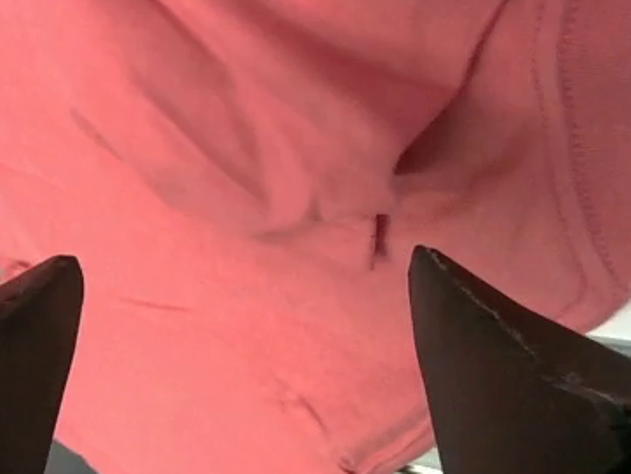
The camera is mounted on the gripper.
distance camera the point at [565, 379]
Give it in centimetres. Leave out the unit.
8
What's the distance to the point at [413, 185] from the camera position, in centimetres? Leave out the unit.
23
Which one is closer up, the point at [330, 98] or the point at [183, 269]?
point at [330, 98]
